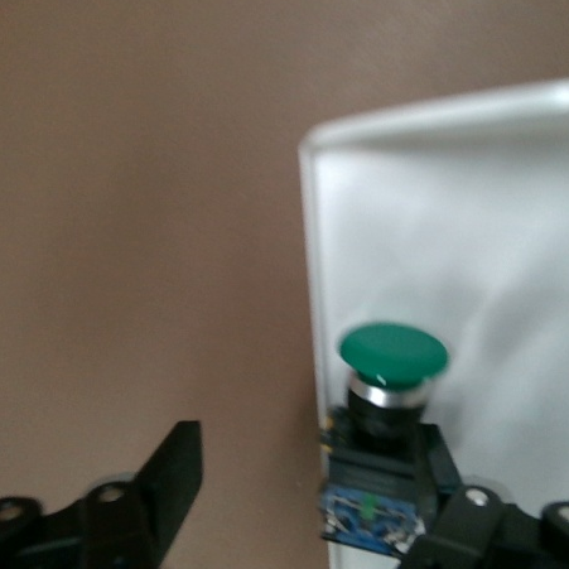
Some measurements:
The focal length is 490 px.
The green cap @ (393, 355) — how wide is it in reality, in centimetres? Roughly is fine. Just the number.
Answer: 4
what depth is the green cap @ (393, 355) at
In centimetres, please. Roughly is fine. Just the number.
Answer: 17
